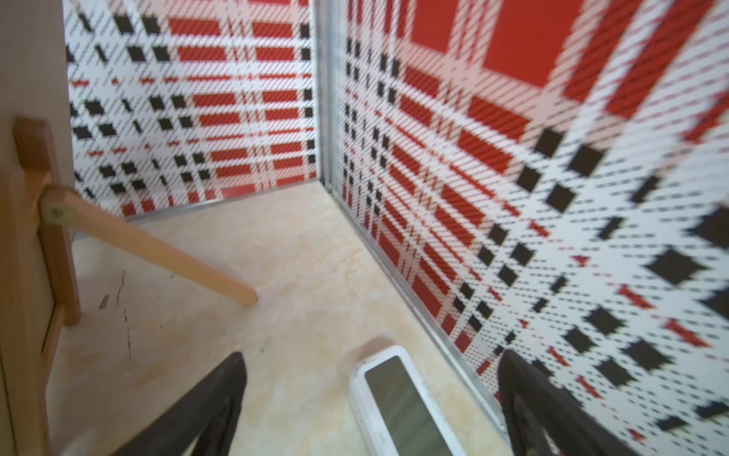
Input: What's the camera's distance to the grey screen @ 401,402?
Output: 26.2 cm
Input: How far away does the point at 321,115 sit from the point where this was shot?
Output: 54.8 cm
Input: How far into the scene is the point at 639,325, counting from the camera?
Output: 19.5 cm
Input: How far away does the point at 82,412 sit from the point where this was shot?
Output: 26.7 cm
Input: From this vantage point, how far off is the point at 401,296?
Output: 41.0 cm
